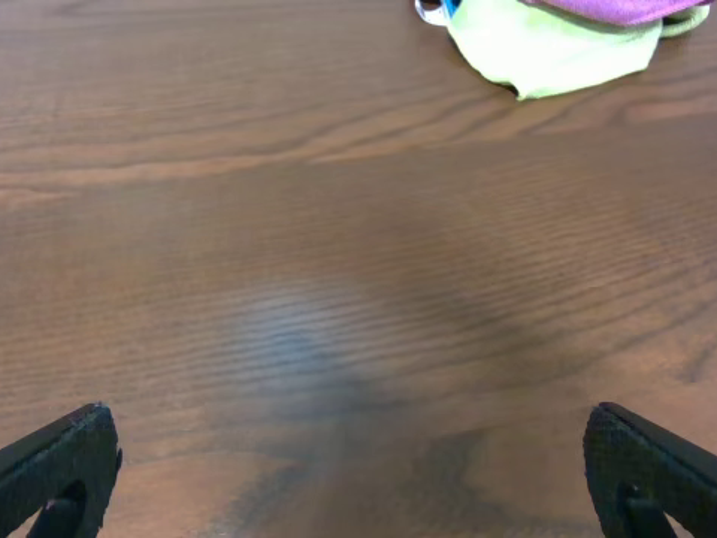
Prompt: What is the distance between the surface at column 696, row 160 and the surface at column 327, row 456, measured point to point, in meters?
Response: 0.293 meters

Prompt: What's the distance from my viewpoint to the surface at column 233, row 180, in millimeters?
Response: 294 millimeters

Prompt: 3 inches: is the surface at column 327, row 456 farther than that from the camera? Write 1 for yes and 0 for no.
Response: 1

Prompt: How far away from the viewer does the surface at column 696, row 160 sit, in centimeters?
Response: 31.2 centimeters

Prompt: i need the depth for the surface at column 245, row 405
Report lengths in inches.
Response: 8.3 inches

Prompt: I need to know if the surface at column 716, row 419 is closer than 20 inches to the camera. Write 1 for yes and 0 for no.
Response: 1

